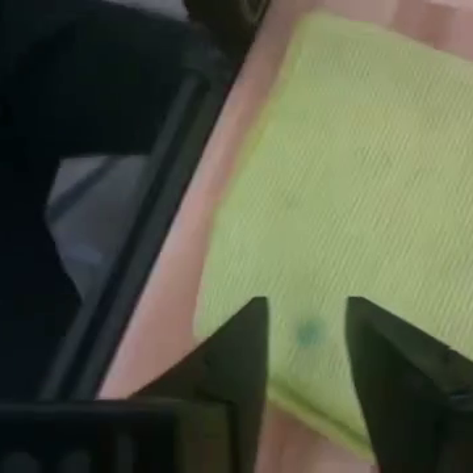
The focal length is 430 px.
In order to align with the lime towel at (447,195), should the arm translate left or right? right
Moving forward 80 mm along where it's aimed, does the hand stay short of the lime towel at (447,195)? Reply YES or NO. NO
